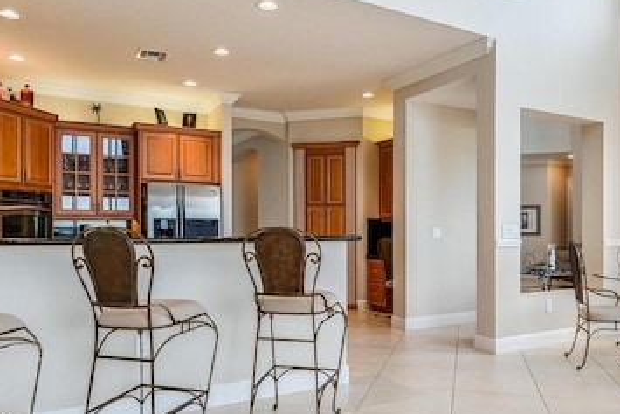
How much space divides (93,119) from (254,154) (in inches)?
142

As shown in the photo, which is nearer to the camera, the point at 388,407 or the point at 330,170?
the point at 388,407

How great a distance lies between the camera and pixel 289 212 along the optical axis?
25.3 feet

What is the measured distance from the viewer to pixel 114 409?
2964mm

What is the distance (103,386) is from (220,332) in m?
0.72

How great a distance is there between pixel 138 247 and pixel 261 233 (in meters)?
0.85

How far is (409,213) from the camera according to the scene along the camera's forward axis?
5.71 meters

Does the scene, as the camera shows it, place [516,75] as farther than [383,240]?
No

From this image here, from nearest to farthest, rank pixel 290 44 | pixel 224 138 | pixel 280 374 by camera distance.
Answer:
1. pixel 280 374
2. pixel 290 44
3. pixel 224 138

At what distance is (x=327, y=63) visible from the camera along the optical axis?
5344 millimetres

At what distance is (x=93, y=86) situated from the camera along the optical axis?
248 inches

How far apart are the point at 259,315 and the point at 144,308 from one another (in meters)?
0.69

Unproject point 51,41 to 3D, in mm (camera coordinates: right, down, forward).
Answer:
(-2263, -1445, 4776)

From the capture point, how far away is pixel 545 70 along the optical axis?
5.10 meters

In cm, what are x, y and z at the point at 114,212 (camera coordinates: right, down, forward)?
(-233, 8, 635)

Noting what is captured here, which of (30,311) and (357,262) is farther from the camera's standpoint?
(357,262)

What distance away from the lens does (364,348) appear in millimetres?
4822

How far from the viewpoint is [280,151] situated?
7.98m

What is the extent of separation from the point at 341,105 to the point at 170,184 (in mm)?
2559

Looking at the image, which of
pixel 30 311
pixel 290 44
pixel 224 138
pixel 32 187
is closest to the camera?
pixel 30 311

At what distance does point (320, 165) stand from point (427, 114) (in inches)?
81.5

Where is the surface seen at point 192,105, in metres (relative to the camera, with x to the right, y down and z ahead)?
(-1.52, -1.31, 6.98)

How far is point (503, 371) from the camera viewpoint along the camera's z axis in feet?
13.1
